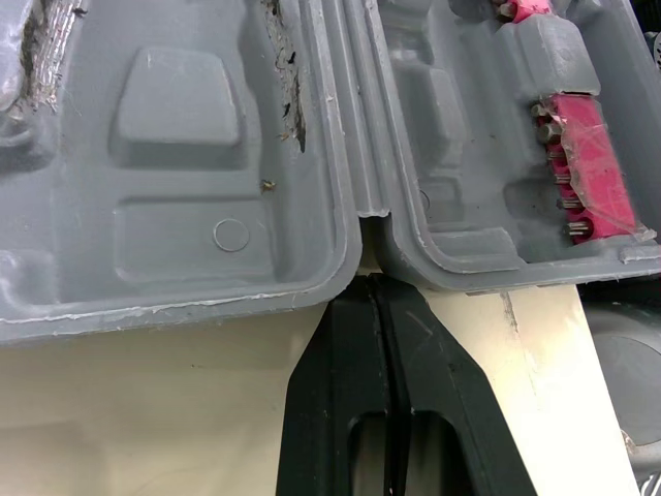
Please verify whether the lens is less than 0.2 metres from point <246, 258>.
Yes.
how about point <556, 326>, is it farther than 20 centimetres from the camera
No.
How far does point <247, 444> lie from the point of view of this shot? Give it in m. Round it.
0.09 metres.
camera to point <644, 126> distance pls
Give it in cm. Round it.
14 centimetres.
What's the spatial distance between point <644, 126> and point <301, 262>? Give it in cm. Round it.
14 centimetres.
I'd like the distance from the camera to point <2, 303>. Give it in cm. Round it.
7 centimetres.
